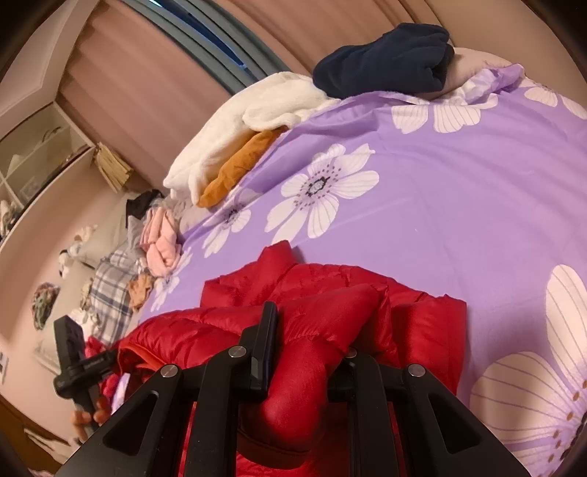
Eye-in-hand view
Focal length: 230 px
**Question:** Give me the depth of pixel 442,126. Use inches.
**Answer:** The camera is 9.9 in from pixel 442,126.

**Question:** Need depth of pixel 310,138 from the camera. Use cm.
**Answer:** Around 43.4 cm.

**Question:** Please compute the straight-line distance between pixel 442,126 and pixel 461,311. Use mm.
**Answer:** Roughly 300 mm in a straight line.

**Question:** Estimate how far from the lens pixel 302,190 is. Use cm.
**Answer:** I'd say 41.9 cm.

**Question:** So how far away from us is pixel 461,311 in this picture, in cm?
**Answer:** Somewhere near 10.4 cm.

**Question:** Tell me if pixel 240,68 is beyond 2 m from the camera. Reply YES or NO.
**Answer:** NO

